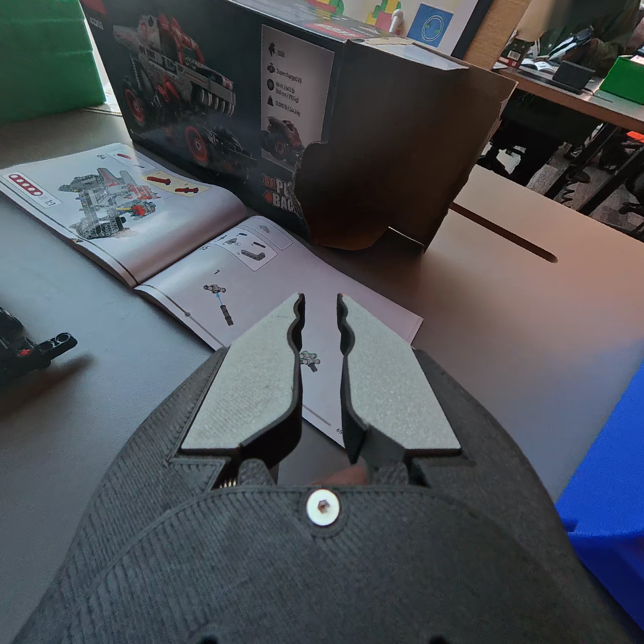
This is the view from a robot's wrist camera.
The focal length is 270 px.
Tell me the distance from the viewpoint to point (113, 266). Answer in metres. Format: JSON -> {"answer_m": 0.192}
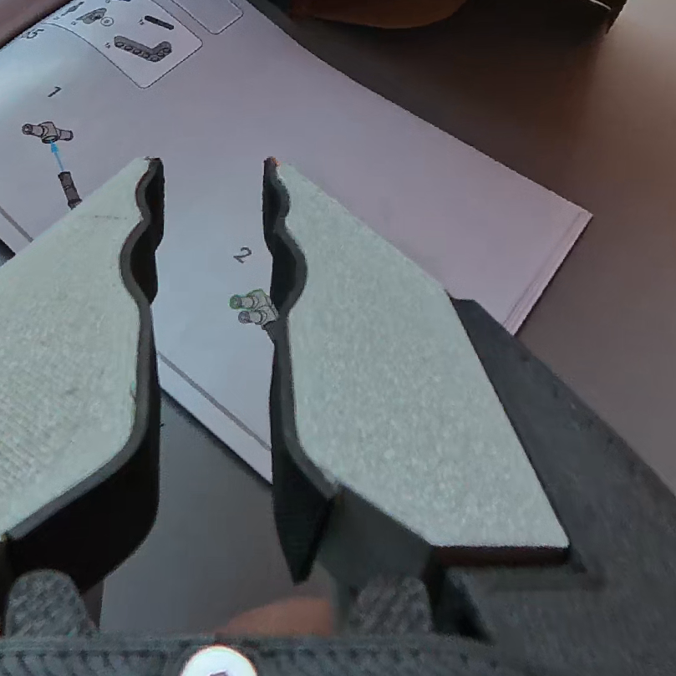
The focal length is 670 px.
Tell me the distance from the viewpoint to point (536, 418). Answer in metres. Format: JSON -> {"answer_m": 0.085}
